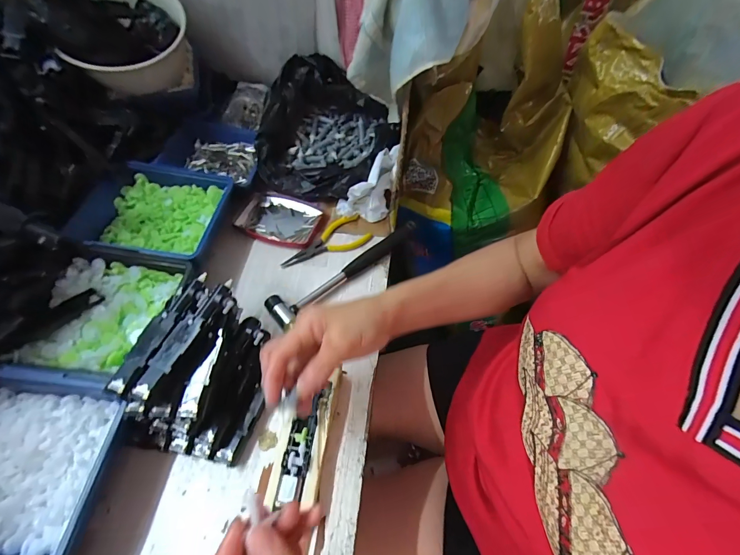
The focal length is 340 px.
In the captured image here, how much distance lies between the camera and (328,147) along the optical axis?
0.57m

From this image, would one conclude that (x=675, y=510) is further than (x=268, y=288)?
No

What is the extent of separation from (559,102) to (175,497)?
2.532ft

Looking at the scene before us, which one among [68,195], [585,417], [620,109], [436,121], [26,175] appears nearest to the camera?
[585,417]

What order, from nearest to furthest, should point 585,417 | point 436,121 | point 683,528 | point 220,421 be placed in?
1. point 683,528
2. point 585,417
3. point 220,421
4. point 436,121

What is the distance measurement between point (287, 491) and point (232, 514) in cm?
6.5

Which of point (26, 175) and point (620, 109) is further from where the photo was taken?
point (620, 109)

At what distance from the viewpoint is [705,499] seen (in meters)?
0.16

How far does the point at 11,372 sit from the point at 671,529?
19.52 inches

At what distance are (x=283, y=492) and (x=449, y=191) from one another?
52.2cm

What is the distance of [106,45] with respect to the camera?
0.44 m

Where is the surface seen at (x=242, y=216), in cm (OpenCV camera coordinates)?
(-19.1, -9.1, 51.0)

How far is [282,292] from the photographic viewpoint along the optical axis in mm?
434

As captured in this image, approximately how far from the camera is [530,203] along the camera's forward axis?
59.3 cm

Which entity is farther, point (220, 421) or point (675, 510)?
point (220, 421)

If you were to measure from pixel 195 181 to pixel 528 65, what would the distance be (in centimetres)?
54.9

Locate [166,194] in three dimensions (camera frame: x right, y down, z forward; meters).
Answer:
(-0.284, -0.116, 0.476)

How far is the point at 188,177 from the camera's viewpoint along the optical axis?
469mm

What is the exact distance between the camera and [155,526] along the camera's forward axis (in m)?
0.31

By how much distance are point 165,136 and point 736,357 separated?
65.7 centimetres

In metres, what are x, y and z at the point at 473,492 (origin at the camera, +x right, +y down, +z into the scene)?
(0.104, 0.218, 0.345)

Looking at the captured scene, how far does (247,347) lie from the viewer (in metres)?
0.35

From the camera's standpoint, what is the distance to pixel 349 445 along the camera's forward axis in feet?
1.12
